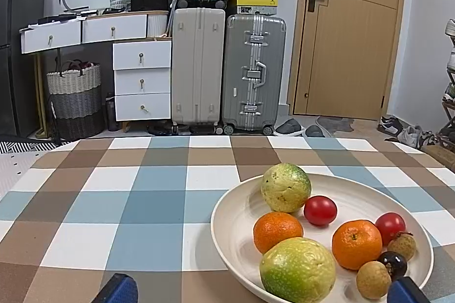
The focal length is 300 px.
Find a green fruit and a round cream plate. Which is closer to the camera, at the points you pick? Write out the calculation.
Green fruit: pixel (298, 270), depth ~ 17.8 cm
Round cream plate: pixel (236, 212), depth ~ 28.6 cm
Comparison: 17.8 < 28.6
Answer: green fruit
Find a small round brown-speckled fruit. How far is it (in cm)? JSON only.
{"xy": [374, 281], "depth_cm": 19.9}
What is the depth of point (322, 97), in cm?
232.6
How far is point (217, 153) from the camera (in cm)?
43.6
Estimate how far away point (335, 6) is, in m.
1.95
